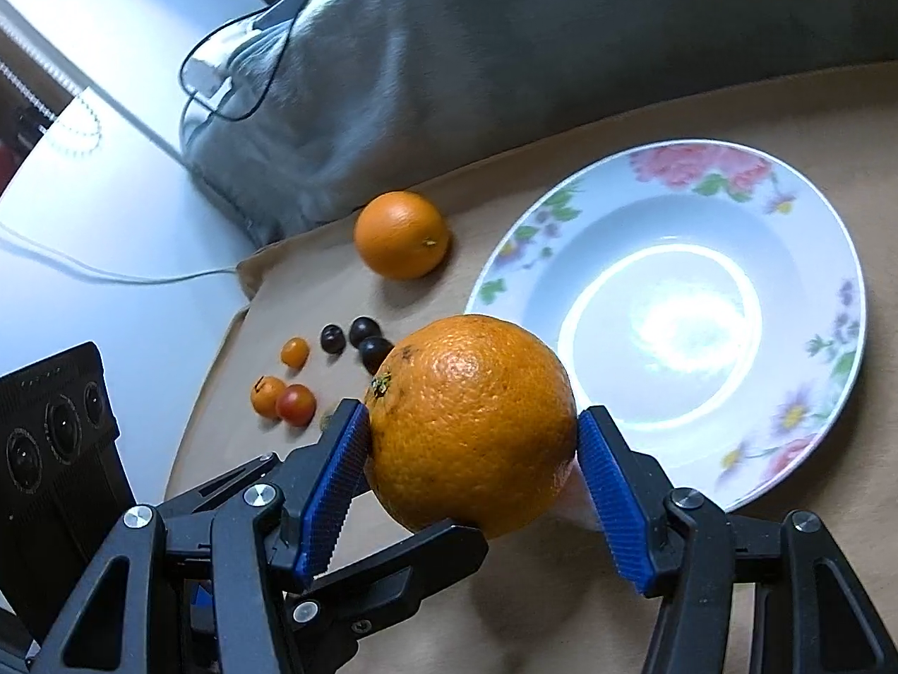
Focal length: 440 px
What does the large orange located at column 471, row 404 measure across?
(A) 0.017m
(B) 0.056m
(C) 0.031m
(B) 0.056m

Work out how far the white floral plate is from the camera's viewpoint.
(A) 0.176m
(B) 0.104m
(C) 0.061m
(A) 0.176m

